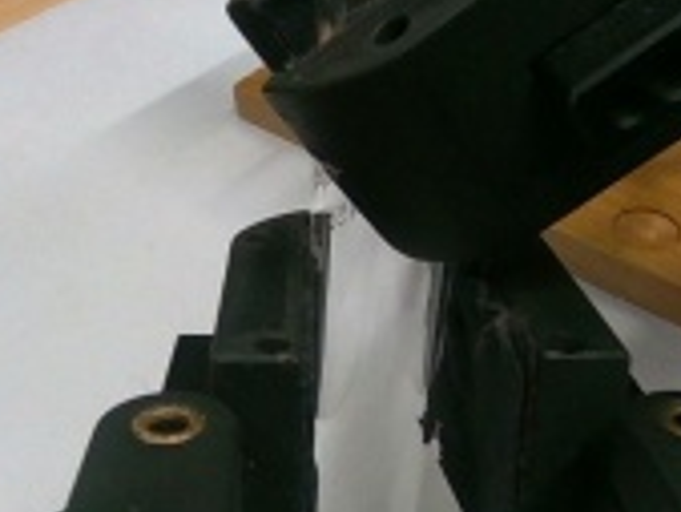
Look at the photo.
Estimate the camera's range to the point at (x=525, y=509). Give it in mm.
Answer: Around 80 mm.
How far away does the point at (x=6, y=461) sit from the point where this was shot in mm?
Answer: Around 232 mm.
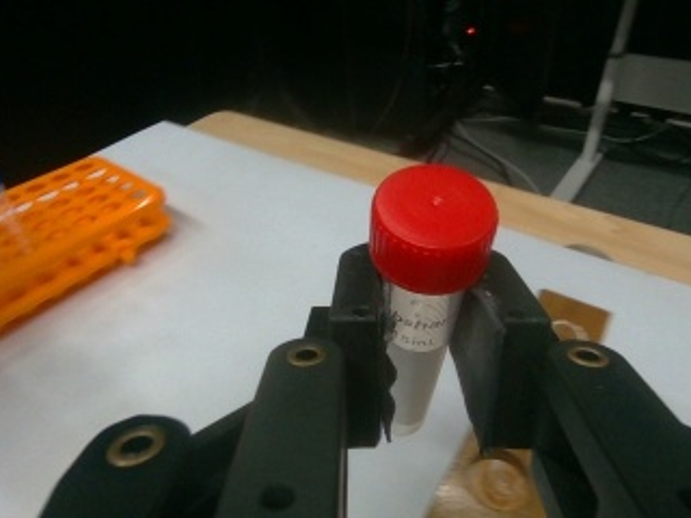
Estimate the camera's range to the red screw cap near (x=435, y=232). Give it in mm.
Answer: Around 74 mm.
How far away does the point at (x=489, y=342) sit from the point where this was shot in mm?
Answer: Around 75 mm.
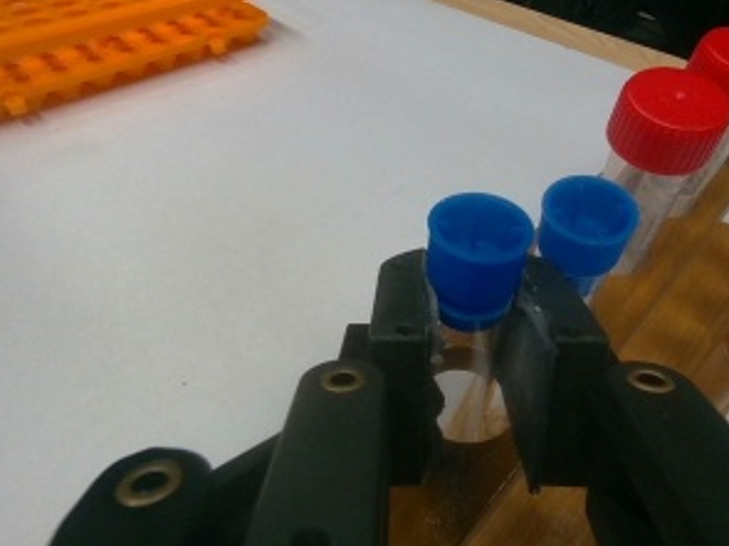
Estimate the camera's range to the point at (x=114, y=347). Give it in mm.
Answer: Around 227 mm.
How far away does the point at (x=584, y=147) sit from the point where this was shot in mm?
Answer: Around 314 mm.
